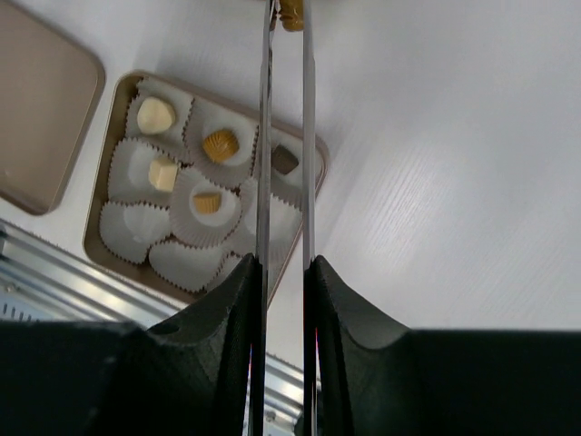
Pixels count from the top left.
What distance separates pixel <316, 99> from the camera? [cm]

32 cm

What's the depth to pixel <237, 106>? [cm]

31 cm

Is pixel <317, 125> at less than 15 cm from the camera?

Nope

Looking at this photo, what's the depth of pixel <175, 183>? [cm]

33 cm

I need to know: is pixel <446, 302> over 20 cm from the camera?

Yep

